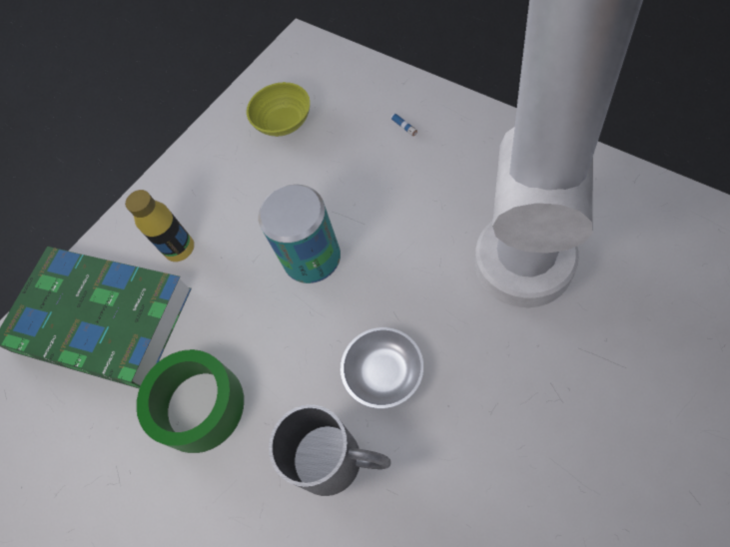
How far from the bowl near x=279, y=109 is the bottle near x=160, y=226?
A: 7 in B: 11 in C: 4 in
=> B
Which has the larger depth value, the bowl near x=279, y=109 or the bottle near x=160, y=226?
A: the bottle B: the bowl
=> B
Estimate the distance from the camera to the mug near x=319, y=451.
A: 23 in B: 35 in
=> A
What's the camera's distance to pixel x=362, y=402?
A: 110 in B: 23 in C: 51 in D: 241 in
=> B
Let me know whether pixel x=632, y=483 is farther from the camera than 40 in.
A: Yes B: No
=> B
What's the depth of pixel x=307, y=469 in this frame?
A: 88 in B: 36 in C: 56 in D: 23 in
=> D
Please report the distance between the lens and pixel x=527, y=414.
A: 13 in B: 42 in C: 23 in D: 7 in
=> C
